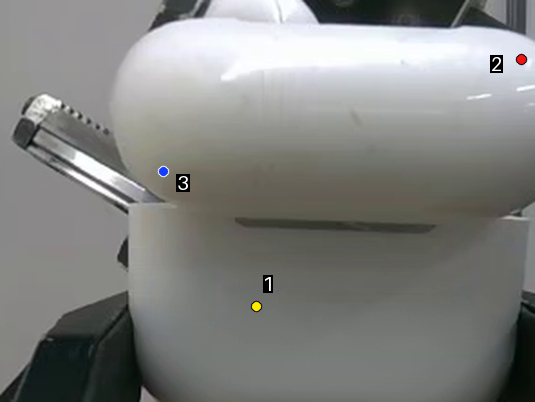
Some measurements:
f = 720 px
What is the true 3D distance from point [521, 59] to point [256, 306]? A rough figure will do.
Approximately 4cm

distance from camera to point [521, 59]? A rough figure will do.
Approximately 8cm

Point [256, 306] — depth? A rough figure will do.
Approximately 9cm

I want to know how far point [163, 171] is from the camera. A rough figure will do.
Approximately 8cm

